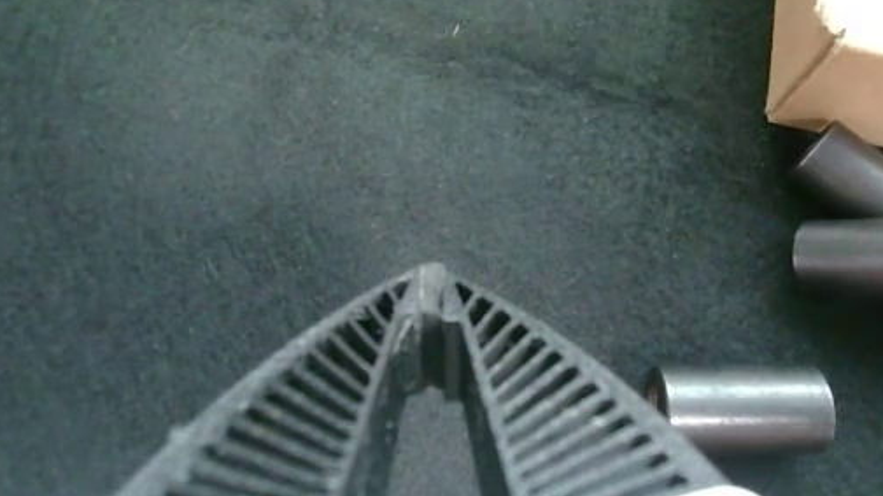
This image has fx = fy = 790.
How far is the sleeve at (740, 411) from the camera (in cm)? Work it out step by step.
Real span ≈ 1.8 cm
Edge pixels: (740, 451), (741, 369)
Apparent span = √((741 − 740)² + (451 − 369)²) = 82 px
Distance from the camera = focal length × real span / apparent span = 790 × 1.8 / 82 = 17.3 cm
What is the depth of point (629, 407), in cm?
9.7
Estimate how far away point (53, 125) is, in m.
0.213
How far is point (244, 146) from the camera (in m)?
0.211
